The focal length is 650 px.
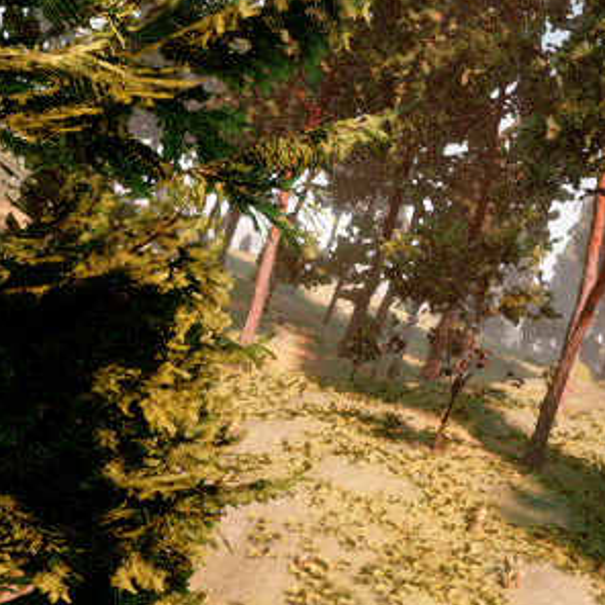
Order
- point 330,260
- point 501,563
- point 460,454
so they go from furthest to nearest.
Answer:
point 330,260 → point 460,454 → point 501,563

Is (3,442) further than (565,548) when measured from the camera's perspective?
No

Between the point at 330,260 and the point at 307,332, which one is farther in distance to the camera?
the point at 330,260

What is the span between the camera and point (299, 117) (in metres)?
42.1

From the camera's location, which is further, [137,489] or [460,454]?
[460,454]

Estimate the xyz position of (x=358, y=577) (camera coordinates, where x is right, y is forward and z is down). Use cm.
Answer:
(144, 1626, 691)

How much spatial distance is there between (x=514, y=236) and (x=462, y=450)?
18.3 metres

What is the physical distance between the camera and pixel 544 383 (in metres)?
44.6

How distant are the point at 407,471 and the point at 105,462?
1837 centimetres

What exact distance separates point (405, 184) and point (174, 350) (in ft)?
138

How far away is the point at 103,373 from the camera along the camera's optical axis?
13.5 ft

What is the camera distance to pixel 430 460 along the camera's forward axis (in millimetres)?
22834

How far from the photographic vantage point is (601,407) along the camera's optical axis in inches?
1413

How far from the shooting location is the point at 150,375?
16.2ft

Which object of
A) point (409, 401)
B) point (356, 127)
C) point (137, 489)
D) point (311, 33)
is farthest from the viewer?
point (409, 401)

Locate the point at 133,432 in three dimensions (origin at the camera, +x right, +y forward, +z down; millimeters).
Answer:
(-1204, 4780, 942)

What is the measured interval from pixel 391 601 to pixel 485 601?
2380mm

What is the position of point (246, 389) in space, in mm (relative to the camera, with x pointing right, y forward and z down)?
(-2707, 32518, 4336)

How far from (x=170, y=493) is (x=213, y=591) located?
45.0 ft

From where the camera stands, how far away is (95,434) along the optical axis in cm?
420

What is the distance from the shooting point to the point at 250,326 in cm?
3541

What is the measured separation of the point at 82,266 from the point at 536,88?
43.0 meters

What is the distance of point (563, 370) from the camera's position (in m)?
25.9
